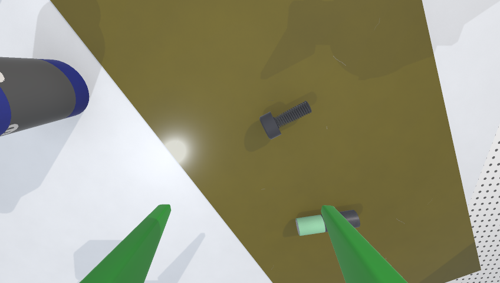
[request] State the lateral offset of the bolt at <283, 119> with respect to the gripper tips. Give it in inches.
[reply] Right by 1.2 inches
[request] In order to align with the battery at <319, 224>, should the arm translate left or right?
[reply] Right
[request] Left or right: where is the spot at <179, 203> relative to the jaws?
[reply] Left
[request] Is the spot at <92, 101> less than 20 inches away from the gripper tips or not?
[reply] Yes
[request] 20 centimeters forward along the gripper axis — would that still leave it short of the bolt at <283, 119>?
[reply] No
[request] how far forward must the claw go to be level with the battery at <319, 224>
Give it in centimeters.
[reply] 8.5 centimeters
